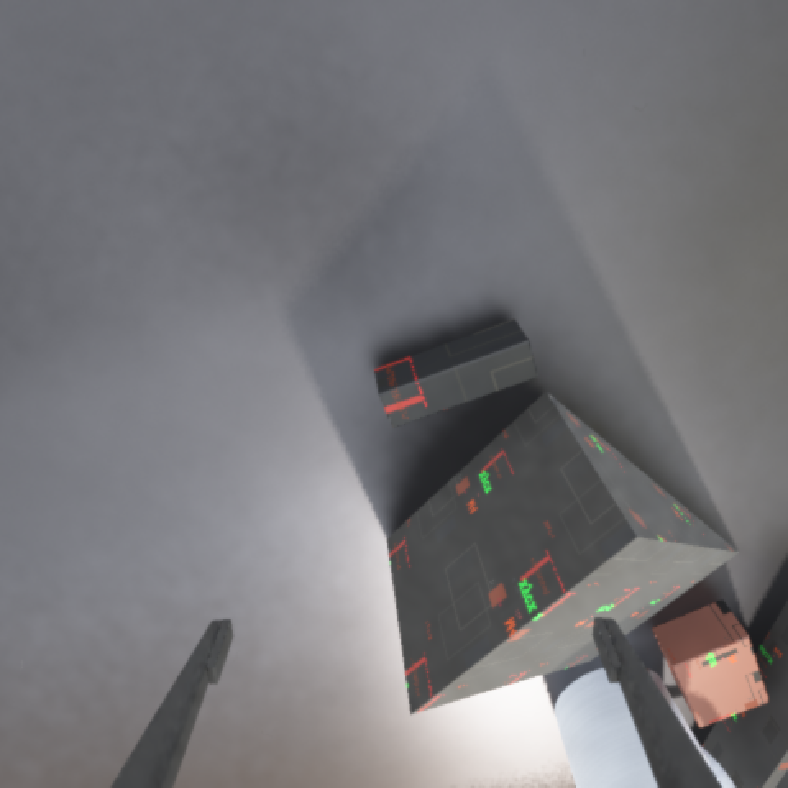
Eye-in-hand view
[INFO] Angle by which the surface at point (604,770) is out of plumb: 2°
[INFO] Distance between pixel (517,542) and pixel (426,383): 7.1 cm
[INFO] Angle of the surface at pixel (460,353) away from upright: 0°
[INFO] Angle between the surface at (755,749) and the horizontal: 90°
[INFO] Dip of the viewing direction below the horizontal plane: 59°
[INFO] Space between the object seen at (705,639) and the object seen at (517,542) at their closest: 0.8 cm
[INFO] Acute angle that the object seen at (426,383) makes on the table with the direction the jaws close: 18°
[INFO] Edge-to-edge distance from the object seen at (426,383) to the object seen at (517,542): 2.3 cm
